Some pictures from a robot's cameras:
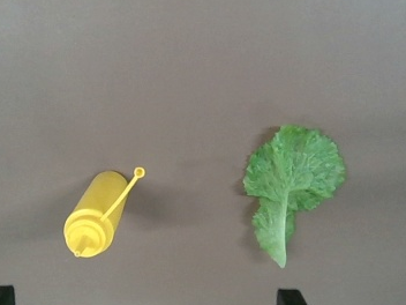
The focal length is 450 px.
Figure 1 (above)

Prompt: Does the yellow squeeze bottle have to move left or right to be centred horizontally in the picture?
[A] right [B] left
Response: A

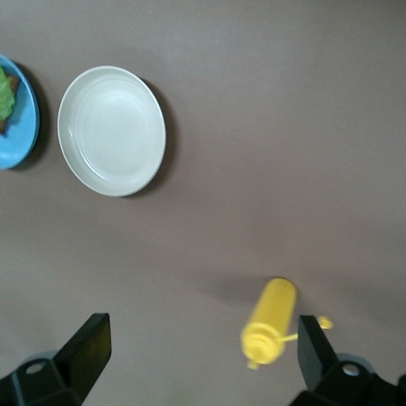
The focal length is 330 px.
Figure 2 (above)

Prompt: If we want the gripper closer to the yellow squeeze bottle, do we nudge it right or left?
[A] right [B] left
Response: A

